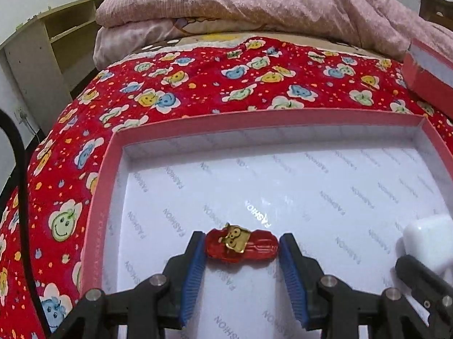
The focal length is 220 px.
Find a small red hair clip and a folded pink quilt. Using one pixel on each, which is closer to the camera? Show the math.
Small red hair clip: at (247, 246), depth ≈ 11.6 cm
Folded pink quilt: at (250, 4), depth ≈ 42.7 cm
Comparison: 11.6 < 42.7
Closer: small red hair clip
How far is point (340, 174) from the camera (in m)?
0.157
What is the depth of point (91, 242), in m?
0.098
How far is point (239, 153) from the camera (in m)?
0.166
